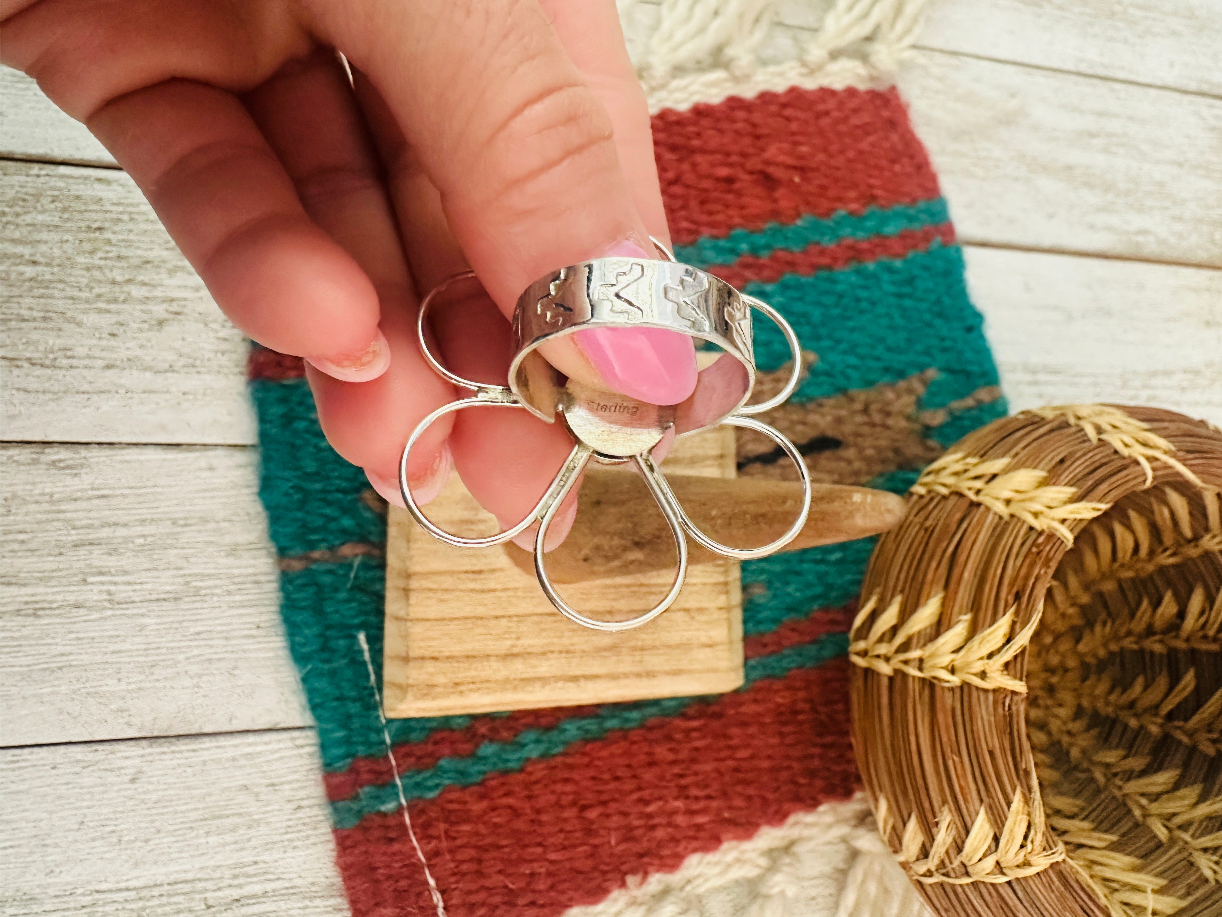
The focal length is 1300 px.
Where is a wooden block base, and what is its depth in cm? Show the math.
Pixel: (529, 639)
Edges: (388, 630), (739, 608)
Apparent size = √((739 − 388)² + (630 − 608)²) = 352 px
Real size ≈ 6.2 cm
Distance from the camera = focal length × real size ÷ apparent size = 1300 × 6.2 ÷ 352 = 22.9 cm
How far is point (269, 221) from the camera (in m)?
0.18
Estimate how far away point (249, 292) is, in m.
0.17
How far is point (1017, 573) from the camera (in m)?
0.20
